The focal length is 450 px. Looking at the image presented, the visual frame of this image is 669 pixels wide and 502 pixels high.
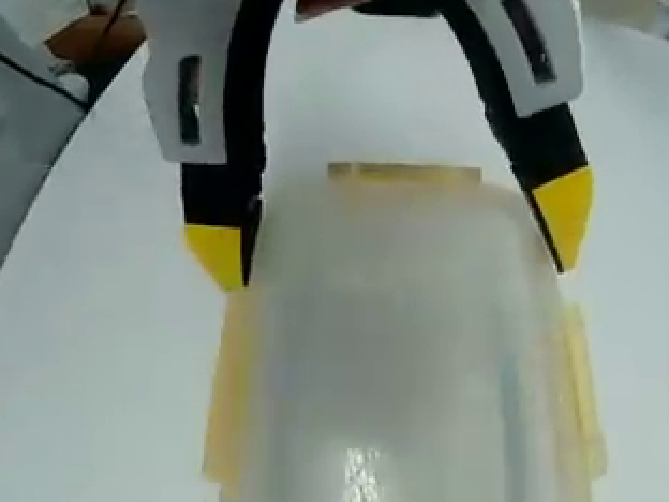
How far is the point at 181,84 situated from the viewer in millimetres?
122

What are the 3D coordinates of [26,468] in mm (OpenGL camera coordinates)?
(-170, -104, -180)

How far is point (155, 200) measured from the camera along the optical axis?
0.285 m

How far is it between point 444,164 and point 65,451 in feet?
0.917

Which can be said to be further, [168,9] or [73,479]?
[73,479]

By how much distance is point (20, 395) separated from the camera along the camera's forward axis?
20.6 centimetres

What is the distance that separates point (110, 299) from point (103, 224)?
0.212 ft

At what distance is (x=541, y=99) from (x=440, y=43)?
0.336 meters

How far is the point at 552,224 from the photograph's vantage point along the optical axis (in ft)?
0.426

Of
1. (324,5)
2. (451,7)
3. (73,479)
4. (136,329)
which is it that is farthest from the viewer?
(136,329)

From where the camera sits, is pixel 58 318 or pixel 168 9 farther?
pixel 58 318

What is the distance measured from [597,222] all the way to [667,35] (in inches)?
41.21

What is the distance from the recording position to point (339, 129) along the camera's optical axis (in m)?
0.314

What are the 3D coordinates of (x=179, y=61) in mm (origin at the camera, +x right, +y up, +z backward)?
(-45, 55, -117)

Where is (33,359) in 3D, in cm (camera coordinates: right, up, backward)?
(-18.1, -5.4, -22.0)

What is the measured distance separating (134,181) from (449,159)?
0.716 feet

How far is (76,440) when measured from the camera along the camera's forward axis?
0.189 meters

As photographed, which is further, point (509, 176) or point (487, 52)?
point (509, 176)

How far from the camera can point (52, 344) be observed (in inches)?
8.87

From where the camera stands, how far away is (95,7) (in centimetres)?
53.4

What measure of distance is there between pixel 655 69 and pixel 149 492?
59.9 centimetres

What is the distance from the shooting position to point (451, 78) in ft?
1.166

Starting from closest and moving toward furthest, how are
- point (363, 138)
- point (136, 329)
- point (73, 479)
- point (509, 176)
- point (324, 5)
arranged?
point (324, 5), point (73, 479), point (136, 329), point (509, 176), point (363, 138)
